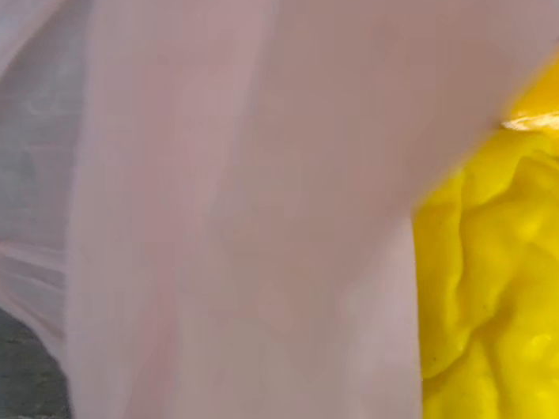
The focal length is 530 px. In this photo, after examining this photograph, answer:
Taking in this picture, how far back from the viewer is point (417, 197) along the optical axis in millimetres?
93

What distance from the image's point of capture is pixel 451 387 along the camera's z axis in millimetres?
97

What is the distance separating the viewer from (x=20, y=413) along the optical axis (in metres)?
0.13

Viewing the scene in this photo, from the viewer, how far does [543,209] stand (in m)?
0.10

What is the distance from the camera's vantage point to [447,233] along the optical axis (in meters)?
0.10
